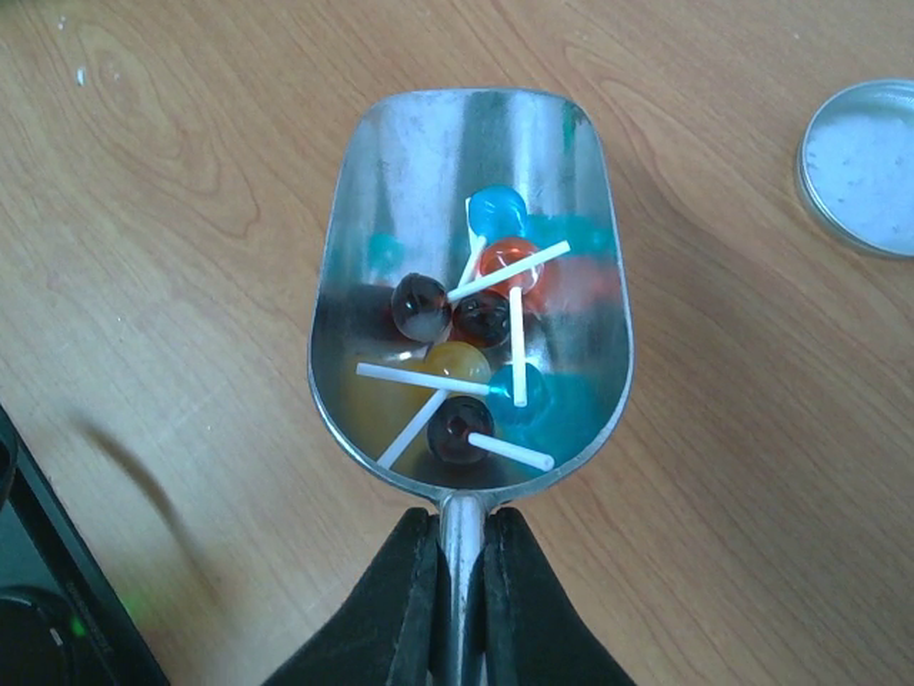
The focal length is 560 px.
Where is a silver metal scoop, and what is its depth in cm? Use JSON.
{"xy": [426, 149], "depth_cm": 13.4}
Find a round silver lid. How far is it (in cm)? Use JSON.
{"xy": [854, 156], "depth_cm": 25.5}
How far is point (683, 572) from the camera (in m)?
0.221
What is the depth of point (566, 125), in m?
0.133
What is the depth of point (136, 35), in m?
0.293
